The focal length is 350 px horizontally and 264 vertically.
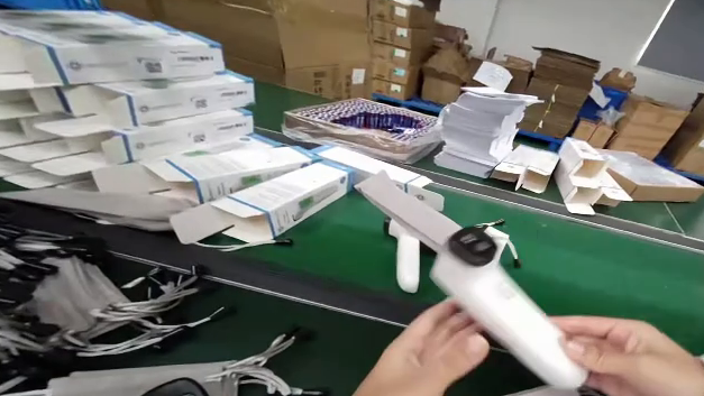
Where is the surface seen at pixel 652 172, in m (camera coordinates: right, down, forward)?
(0.653, -0.094, 0.630)

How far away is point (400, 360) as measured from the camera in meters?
0.198

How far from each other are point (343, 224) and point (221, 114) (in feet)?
0.831

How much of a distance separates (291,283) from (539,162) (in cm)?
50.7

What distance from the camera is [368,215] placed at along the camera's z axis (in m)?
0.534

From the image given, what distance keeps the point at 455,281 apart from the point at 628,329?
122mm

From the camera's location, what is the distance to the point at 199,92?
555 mm

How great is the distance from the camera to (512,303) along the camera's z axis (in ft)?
0.616

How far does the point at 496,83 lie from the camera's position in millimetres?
2652

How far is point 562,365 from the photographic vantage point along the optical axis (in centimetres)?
17.2

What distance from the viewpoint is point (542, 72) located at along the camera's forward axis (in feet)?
8.862

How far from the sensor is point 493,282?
7.58 inches

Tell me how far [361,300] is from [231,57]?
1.013 metres

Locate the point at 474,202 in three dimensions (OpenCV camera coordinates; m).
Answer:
(0.188, 0.006, 0.540)

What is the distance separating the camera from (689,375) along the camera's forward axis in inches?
4.89

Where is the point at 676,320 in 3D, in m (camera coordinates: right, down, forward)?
(0.374, 0.193, 0.296)
